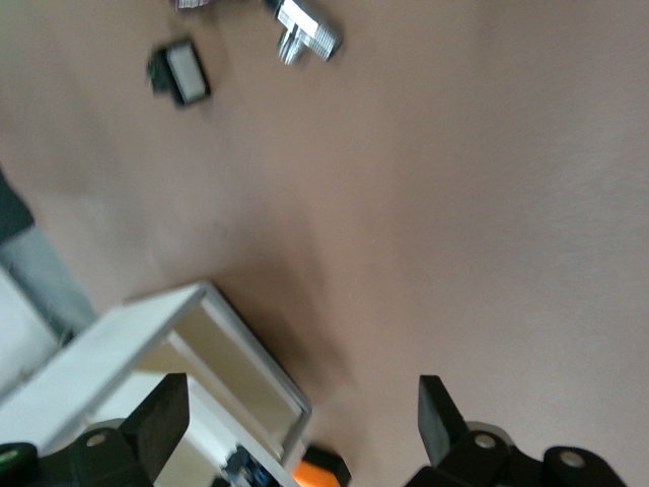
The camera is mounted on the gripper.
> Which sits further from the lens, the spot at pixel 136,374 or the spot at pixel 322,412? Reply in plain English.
the spot at pixel 322,412
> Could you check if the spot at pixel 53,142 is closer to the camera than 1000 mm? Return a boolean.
True
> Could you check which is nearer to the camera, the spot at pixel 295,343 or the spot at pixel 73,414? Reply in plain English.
The spot at pixel 73,414.
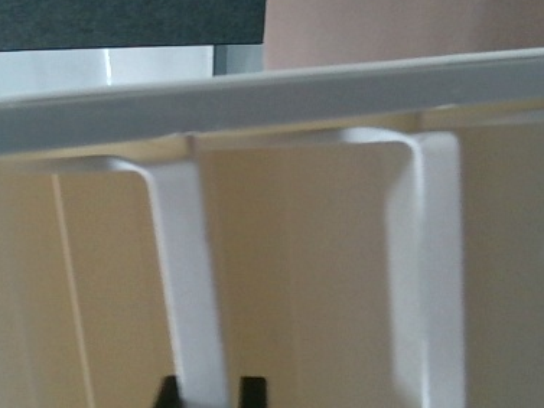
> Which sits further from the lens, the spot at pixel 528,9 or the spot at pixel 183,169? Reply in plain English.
the spot at pixel 528,9
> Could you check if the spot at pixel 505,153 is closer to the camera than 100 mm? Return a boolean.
False
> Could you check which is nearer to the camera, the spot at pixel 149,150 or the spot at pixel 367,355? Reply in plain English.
The spot at pixel 149,150.
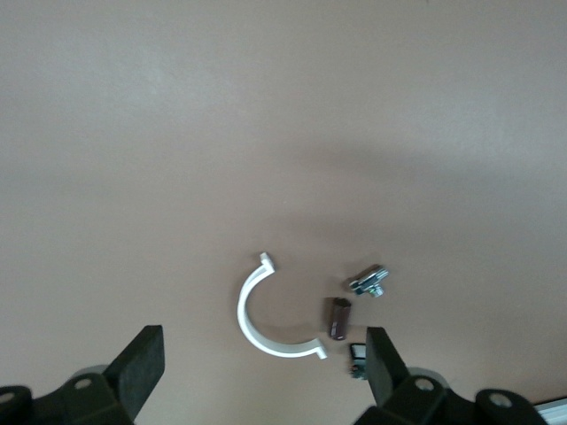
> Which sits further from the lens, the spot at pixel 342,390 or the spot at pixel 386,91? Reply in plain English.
the spot at pixel 342,390
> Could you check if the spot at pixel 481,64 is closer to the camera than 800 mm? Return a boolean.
True
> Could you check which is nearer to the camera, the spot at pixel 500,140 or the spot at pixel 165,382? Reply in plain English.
The spot at pixel 500,140.
